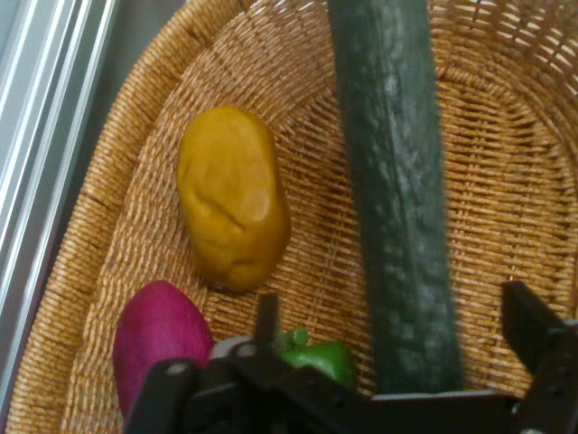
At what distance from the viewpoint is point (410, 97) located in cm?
17.1

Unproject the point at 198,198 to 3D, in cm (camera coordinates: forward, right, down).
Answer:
(24.3, -4.1, -0.8)

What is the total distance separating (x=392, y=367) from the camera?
0.563 feet

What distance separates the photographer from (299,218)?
28.9 centimetres

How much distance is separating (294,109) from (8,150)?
197 mm

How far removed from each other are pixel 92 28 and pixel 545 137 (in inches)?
11.53

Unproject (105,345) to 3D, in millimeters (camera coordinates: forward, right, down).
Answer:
(262, -88, 62)

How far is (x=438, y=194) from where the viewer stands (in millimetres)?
174

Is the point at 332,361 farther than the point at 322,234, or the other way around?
the point at 322,234

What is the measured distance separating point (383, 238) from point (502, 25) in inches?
6.01

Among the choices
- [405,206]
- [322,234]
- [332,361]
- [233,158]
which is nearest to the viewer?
[405,206]

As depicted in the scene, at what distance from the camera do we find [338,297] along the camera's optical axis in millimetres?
273

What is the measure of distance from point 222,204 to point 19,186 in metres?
0.182

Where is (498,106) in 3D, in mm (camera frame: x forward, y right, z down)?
(275, 105, -55)

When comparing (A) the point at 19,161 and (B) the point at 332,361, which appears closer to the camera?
(B) the point at 332,361

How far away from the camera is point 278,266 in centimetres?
28.5

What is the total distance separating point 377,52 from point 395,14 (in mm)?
13

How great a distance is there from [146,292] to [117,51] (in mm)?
196

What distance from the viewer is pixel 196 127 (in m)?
0.257

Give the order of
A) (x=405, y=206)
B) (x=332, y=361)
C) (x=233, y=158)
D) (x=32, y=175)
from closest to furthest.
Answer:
1. (x=405, y=206)
2. (x=332, y=361)
3. (x=233, y=158)
4. (x=32, y=175)

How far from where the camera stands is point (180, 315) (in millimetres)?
250

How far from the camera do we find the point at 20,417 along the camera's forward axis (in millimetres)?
234

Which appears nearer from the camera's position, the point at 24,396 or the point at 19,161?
the point at 24,396
